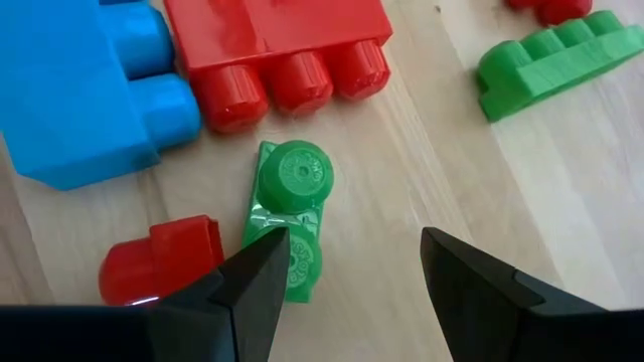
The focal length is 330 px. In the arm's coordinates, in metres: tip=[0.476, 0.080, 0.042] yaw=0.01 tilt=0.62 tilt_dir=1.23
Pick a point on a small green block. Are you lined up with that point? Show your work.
Small green block: pixel (535, 66)
Spot straight below the gripper: (321, 242)
Offset right in the picture ≈ 0.116 m
Offset up in the picture ≈ 0.097 m
Picture right, in the arm's axes = (cos(yaw), sin(yaw)) = (cos(0.01), sin(0.01)) = (1.000, 0.010)
Picture up, in the arm's axes = (-sin(yaw), cos(yaw)) = (-0.010, 1.000)
Move = offset right · picture right + offset up · picture up = 0.116 · (1.000, 0.010) + 0.097 · (-0.010, 1.000) = (0.115, 0.098) m
New position = tip + move = (0.476, 0.080) + (0.115, 0.098) = (0.591, 0.178) m
Distance to move = √(0.115² + 0.098²) = 0.151 m
Lined up (within 0.02 m)? 0.151 ≥ 0.02, so no
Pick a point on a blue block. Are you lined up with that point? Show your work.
Blue block: pixel (97, 110)
Spot straight below the gripper: (321, 242)
Offset right in the picture ≈ -0.087 m
Offset up in the picture ≈ 0.042 m
Picture right, in the arm's axes = (cos(yaw), sin(yaw)) = (cos(0.01), sin(0.01)) = (1.000, 0.010)
Picture up, in the arm's axes = (-sin(yaw), cos(yaw)) = (-0.010, 1.000)
Move = offset right · picture right + offset up · picture up = -0.087 · (1.000, 0.010) + 0.042 · (-0.010, 1.000) = (-0.087, 0.041) m
New position = tip + move = (0.476, 0.080) + (-0.087, 0.041) = (0.389, 0.121) m
Distance to move = √((-0.087)² + 0.041²) = 0.096 m
Lined up (within 0.02 m)? 0.096 ≥ 0.02, so no
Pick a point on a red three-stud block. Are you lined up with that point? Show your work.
Red three-stud block: pixel (296, 45)
Spot straight below the gripper: (321, 242)
Offset right in the picture ≈ -0.019 m
Offset up in the picture ≈ 0.079 m
Picture right, in the arm's axes = (cos(yaw), sin(yaw)) = (cos(0.01), sin(0.01)) = (1.000, 0.010)
Picture up, in the arm's axes = (-sin(yaw), cos(yaw)) = (-0.010, 1.000)
Move = offset right · picture right + offset up · picture up = -0.019 · (1.000, 0.010) + 0.079 · (-0.010, 1.000) = (-0.020, 0.079) m
New position = tip + move = (0.476, 0.080) + (-0.020, 0.079) = (0.456, 0.159) m
Distance to move = √((-0.020)² + 0.079²) = 0.081 m
Lined up (within 0.02 m)? 0.081 ≥ 0.02, so no
